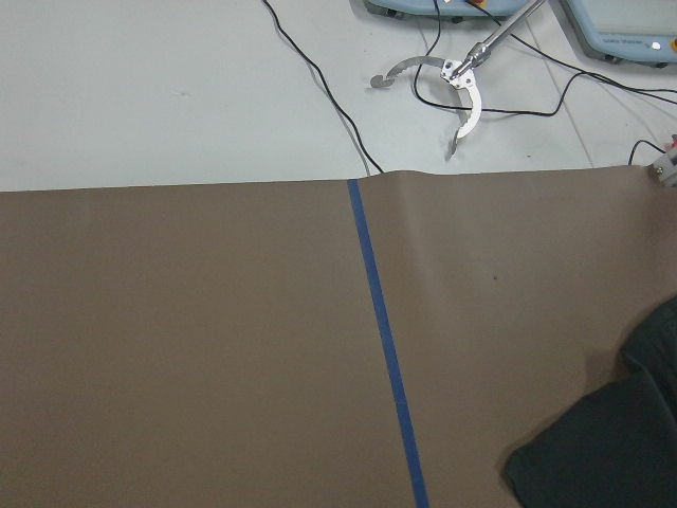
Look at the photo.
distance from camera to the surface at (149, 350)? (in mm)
375
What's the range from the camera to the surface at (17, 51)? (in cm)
60.1
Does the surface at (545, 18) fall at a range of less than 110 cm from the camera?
yes
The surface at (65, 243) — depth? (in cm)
39.7
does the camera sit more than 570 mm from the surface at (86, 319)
no
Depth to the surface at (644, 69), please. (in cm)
82.6
